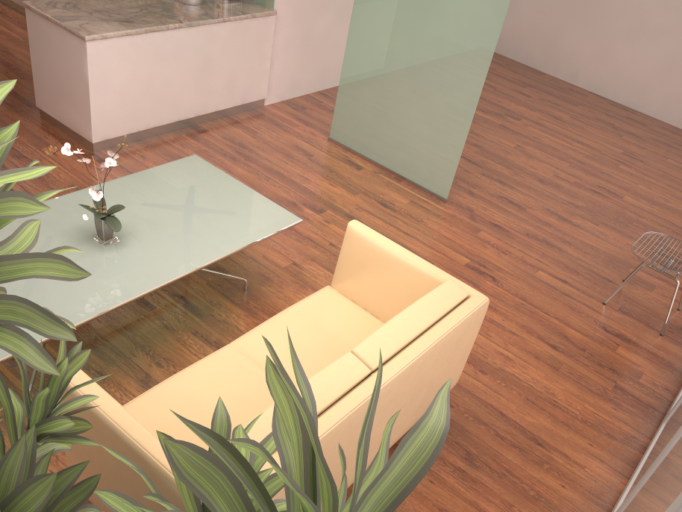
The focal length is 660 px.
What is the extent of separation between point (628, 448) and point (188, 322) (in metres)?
2.62

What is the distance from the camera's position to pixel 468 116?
17.2 feet

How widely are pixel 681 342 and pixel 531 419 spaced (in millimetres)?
1618

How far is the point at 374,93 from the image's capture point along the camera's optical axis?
5.74m

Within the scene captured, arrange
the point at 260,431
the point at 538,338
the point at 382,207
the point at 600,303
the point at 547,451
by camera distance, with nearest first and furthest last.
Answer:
the point at 260,431
the point at 547,451
the point at 538,338
the point at 600,303
the point at 382,207

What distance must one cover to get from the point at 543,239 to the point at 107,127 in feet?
11.7

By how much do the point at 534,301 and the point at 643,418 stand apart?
3.70 ft

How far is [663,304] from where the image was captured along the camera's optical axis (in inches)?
195

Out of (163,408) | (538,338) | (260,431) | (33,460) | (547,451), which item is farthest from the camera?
(538,338)

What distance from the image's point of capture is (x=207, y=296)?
160 inches

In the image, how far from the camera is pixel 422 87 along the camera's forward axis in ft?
17.8

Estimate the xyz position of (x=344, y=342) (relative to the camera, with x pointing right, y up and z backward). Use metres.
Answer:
(0.02, -0.44, -3.30)

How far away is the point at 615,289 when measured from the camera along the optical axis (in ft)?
15.6

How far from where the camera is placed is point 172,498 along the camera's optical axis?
208 centimetres

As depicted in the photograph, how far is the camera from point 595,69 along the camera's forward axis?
29.1 ft

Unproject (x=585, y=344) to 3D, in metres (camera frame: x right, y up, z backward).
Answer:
(1.64, -0.59, -4.36)

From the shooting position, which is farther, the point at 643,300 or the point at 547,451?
the point at 643,300

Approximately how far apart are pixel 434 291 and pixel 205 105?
360cm

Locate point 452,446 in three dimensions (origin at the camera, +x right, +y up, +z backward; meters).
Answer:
(0.59, -1.01, -3.41)

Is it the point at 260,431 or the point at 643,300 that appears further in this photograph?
the point at 643,300

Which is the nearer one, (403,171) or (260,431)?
(260,431)

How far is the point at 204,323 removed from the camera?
12.6 feet

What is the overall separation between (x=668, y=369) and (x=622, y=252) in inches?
56.7
